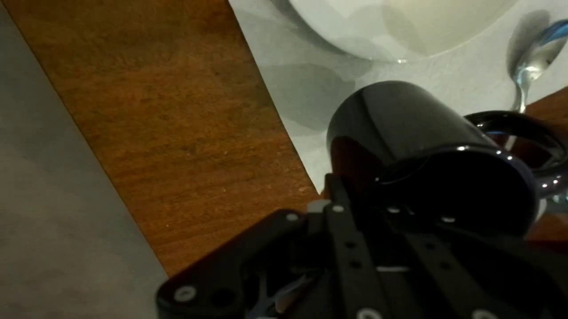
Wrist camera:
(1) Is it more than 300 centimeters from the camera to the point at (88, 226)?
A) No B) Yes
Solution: A) No
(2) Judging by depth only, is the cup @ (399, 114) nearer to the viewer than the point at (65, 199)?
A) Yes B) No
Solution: A) Yes
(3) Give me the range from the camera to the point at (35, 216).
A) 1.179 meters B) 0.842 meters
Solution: A) 1.179 meters
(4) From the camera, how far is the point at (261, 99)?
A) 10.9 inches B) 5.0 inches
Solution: A) 10.9 inches
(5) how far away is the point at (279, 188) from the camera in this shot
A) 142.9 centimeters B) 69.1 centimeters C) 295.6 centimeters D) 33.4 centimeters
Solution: D) 33.4 centimeters
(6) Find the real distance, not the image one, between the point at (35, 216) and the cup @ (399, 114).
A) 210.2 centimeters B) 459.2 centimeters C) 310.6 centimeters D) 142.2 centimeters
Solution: D) 142.2 centimeters
